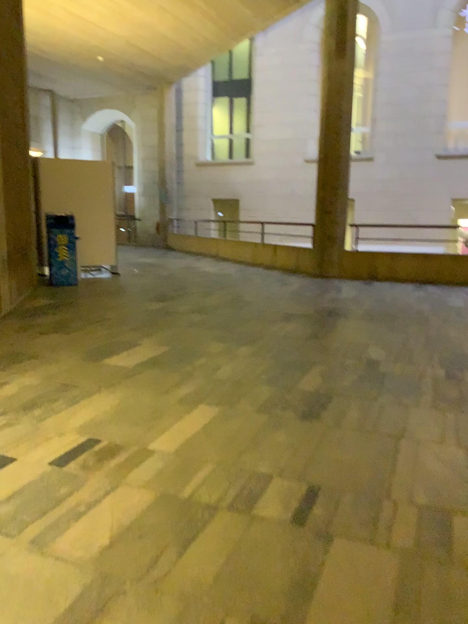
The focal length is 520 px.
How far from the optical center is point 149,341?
4.26 meters

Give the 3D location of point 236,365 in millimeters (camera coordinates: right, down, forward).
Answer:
(24, 424, 3619)

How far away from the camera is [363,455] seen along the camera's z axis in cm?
231

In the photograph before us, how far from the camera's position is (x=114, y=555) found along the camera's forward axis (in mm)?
1625

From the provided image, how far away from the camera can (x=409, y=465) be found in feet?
7.31

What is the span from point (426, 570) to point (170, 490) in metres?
0.94

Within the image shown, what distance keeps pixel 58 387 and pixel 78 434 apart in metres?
0.75

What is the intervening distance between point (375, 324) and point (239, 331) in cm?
134

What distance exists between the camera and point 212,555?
163 centimetres

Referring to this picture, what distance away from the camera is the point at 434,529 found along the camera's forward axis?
5.85 feet

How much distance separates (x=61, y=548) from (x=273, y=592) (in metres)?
0.69

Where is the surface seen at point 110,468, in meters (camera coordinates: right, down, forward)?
(-0.52, 0.68, 2.16)

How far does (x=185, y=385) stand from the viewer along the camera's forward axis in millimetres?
3205

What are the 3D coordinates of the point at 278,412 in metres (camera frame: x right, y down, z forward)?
(0.24, 0.58, 2.80)

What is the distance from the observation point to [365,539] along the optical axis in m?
1.73

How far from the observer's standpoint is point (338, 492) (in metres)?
2.01

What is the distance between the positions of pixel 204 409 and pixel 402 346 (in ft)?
6.66

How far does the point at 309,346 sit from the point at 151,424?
1.85 metres
